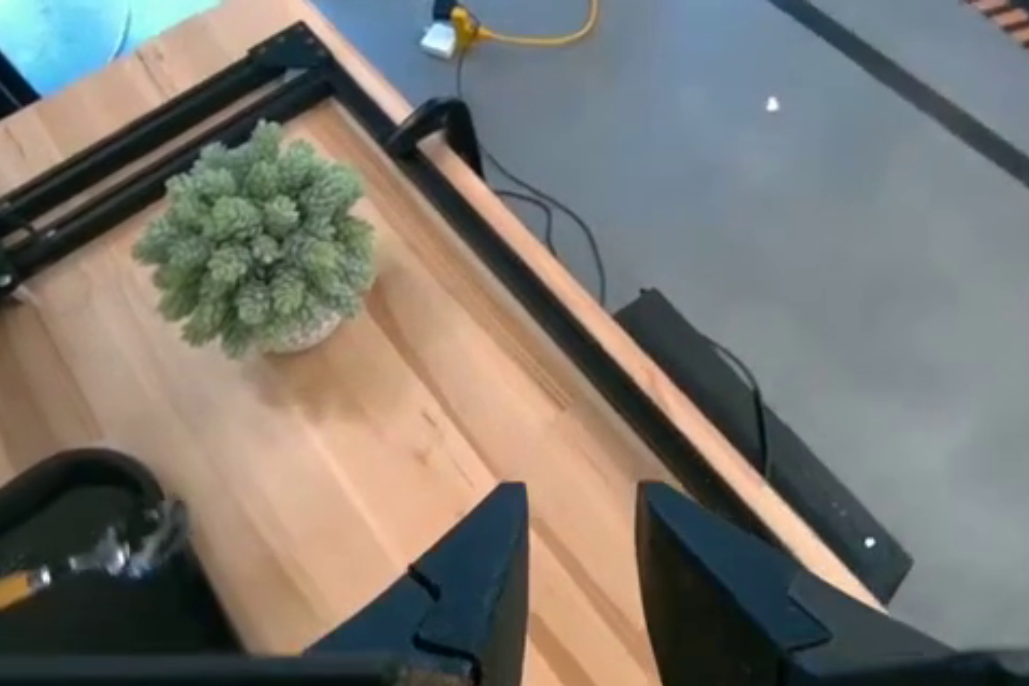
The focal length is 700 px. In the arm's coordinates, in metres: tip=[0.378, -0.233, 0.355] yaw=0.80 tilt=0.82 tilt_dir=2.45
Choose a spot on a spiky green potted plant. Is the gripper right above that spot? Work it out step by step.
Spiky green potted plant: pixel (257, 247)
Where the gripper would land: (589, 676)
Offset right in the picture: about -0.192 m
Offset up in the picture: about 0.235 m
Picture right, in the arm's axes = (cos(yaw), sin(yaw)) = (cos(0.80), sin(0.80)) = (0.697, 0.717)
Picture up, in the arm's axes = (-sin(yaw), cos(yaw)) = (-0.717, 0.697)
Move = offset right * picture right + offset up * picture up = -0.192 * (0.697, 0.717) + 0.235 * (-0.717, 0.697) = (-0.302, 0.026) m
New position = tip + move = (0.378, -0.233) + (-0.302, 0.026) = (0.076, -0.207) m
Distance to move = sqrt((-0.302)^2 + 0.026^2) = 0.303 m
Lined up (within 0.02 m)? 0.303 >= 0.02, so no
